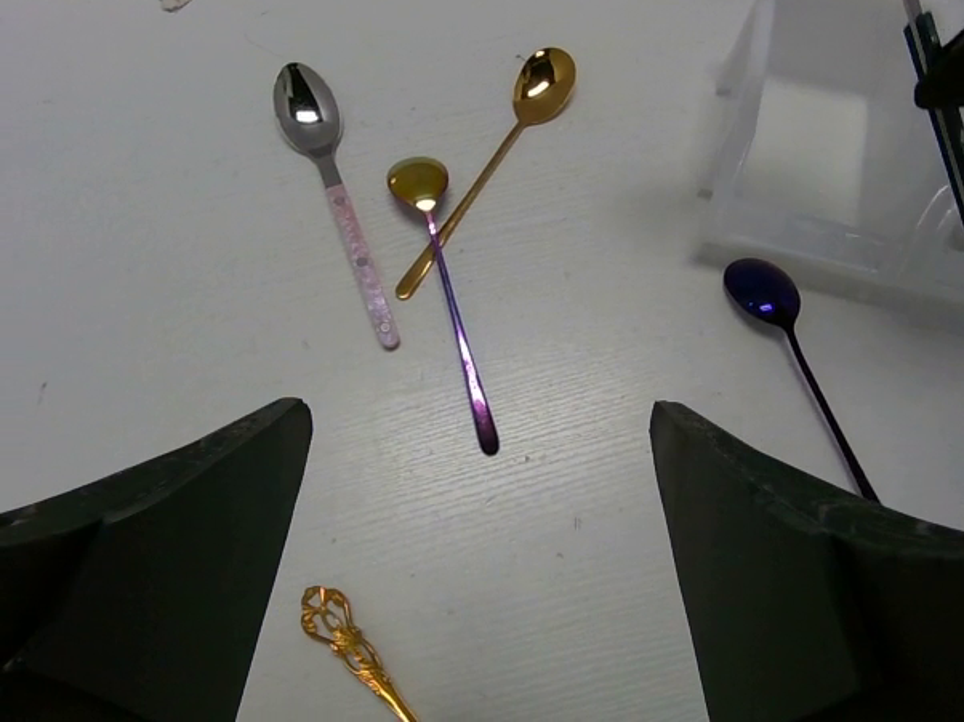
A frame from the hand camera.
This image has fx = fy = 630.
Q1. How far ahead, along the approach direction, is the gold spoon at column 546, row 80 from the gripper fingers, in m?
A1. 0.328m.

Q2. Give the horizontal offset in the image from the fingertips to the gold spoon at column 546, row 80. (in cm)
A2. Right by 3.5cm.

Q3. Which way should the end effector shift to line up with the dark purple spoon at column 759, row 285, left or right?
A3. Right.

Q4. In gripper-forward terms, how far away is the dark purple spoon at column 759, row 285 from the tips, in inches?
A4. 7.5in.

